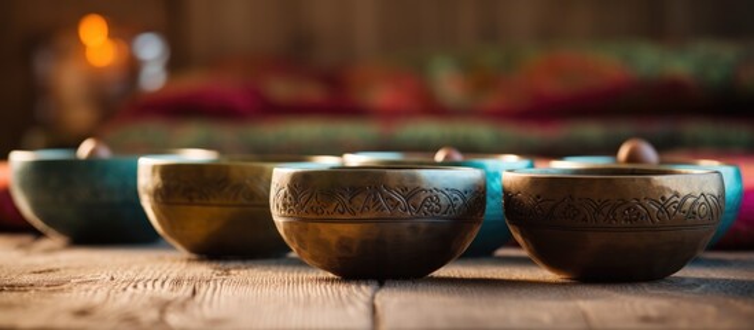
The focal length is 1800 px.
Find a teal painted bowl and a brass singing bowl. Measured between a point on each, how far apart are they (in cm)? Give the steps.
Teal painted bowl: pixel (80, 197), depth ≈ 142.0 cm
Brass singing bowl: pixel (378, 216), depth ≈ 110.6 cm
Gap across the image ≈ 23.4 cm
Depth gap = 142.0 − 110.6 = 31.4 cm
Distance = √(gap across the image² + depth gap²) = √(23.4² + 31.4²) = 39.2 cm
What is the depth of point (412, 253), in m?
1.121
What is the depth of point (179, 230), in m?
1.283
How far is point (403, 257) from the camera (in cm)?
112.2
